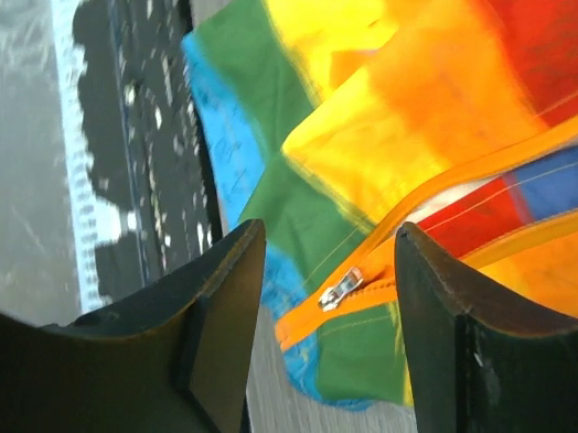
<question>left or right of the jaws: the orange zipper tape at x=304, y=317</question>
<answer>left</answer>
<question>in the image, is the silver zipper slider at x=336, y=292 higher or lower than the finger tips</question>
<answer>lower</answer>
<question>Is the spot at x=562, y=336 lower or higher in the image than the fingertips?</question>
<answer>lower</answer>
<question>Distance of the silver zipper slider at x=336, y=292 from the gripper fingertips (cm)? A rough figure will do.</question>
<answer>11 cm</answer>
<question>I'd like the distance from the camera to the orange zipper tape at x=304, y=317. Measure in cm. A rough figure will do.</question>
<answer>26 cm</answer>
